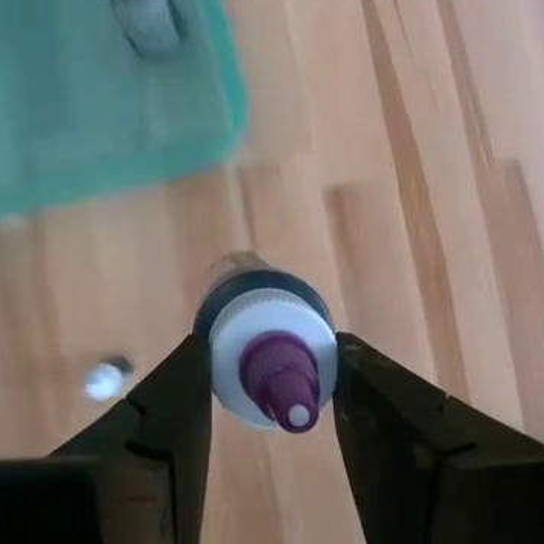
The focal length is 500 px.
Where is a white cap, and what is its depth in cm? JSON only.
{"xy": [251, 328], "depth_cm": 10.0}
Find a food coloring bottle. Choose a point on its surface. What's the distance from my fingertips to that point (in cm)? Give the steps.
Where the fingertips would meet: at (274, 354), depth ≈ 10.9 cm
Food coloring bottle: at (265, 360), depth ≈ 9.5 cm
Ahead = object depth - fingertip depth = 9.5 - 10.9 = -1.4 cm
Right of the fingertips ≈ -0.3 cm
Down from the fingertips ≈ -0.1 cm
Straight-line distance = √(ahead² + right² + down²) = √((-1.4)² + (-0.3)² + (-0.1)²) = 1.4 cm
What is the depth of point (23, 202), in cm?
29.6
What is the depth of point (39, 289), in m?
0.29
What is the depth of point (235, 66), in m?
0.29
